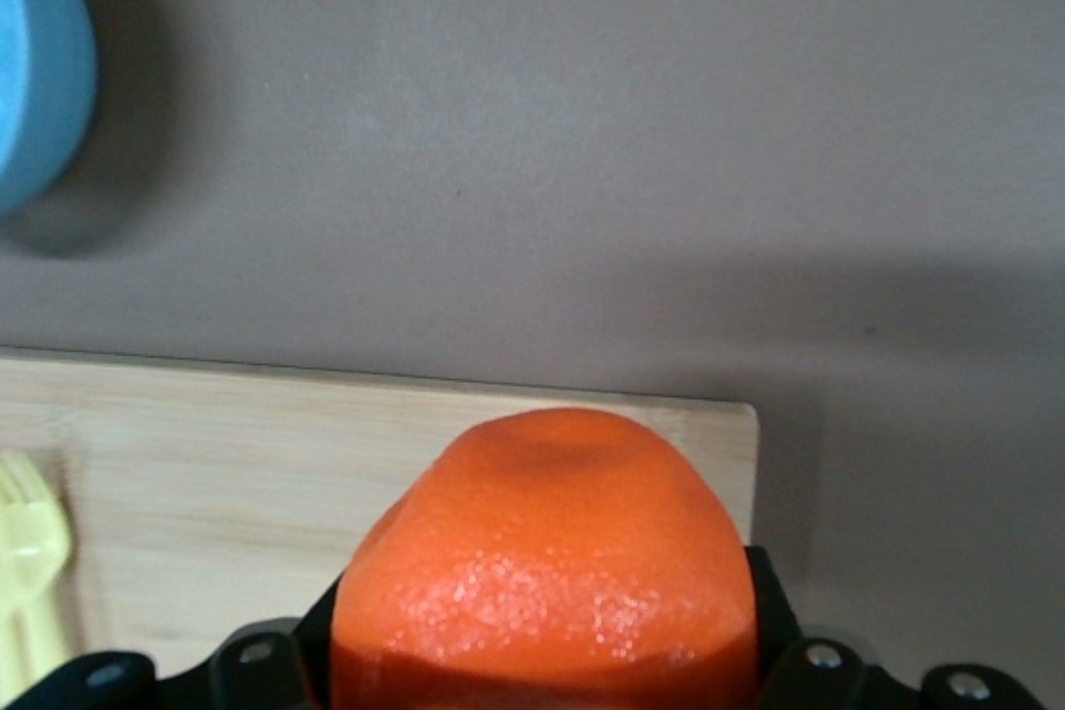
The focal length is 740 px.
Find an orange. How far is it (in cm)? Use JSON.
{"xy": [549, 608], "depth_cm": 10.8}
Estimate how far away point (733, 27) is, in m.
0.242
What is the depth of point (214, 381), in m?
0.270
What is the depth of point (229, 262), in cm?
27.4
